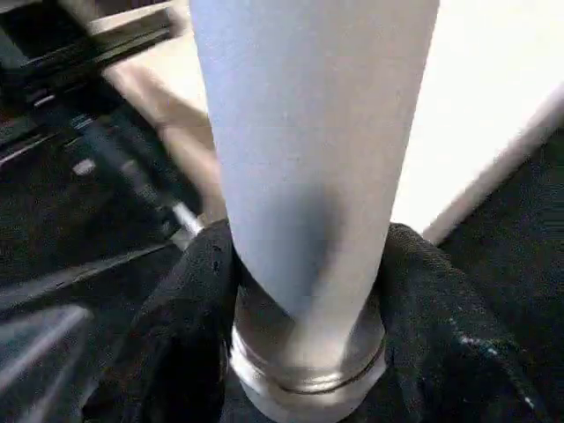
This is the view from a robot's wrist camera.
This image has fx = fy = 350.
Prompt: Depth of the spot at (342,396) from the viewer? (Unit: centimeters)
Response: ~9.8 cm

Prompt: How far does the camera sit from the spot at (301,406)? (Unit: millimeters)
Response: ~98 mm

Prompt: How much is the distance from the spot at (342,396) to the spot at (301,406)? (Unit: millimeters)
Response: ~12 mm

